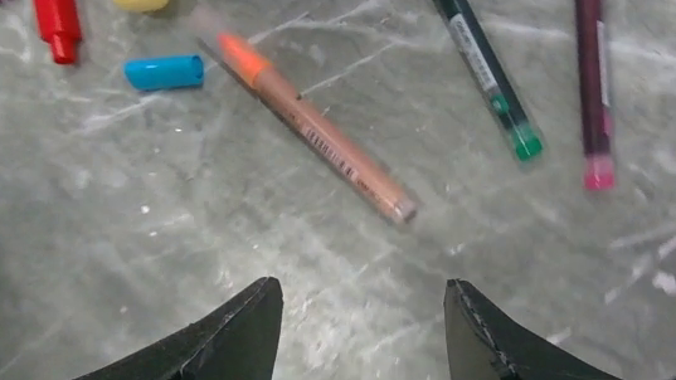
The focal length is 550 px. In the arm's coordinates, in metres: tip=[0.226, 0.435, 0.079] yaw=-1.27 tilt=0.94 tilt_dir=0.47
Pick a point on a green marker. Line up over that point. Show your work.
Green marker: pixel (473, 44)
Where the gripper would land: (408, 280)
Error right in the image ≈ 0.027 m
Error up in the image ≈ 0.087 m
Image right, in the arm's axes = (cos(yaw), sin(yaw)) = (cos(-1.27), sin(-1.27)) = (0.296, -0.955)
Image up, in the arm's axes = (-sin(yaw), cos(yaw)) = (0.955, 0.296)
Move = error right × image right + error up × image up = 0.027 × (0.296, -0.955) + 0.087 × (0.955, 0.296) = (0.091, 0.000) m
New position = tip + move = (0.226, 0.435) + (0.091, 0.000) = (0.317, 0.435) m
Distance to move = √(0.091² + 0.000²) = 0.091 m
Lined up before the move (within 0.02 m)? 0.091 ≥ 0.02, so no
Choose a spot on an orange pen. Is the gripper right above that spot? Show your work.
Orange pen: pixel (251, 66)
Where the gripper would land: (408, 280)
Error right in the image ≈ -0.060 m
Error up in the image ≈ 0.084 m
Image right, in the arm's axes = (cos(yaw), sin(yaw)) = (cos(-1.27), sin(-1.27)) = (0.296, -0.955)
Image up, in the arm's axes = (-sin(yaw), cos(yaw)) = (0.955, 0.296)
Move = error right × image right + error up × image up = -0.060 × (0.296, -0.955) + 0.084 × (0.955, 0.296) = (0.062, 0.082) m
New position = tip + move = (0.226, 0.435) + (0.062, 0.082) = (0.288, 0.517) m
Distance to move = √(0.062² + 0.082²) = 0.103 m
Lined up (within 0.02 m)? 0.103 ≥ 0.02, so no
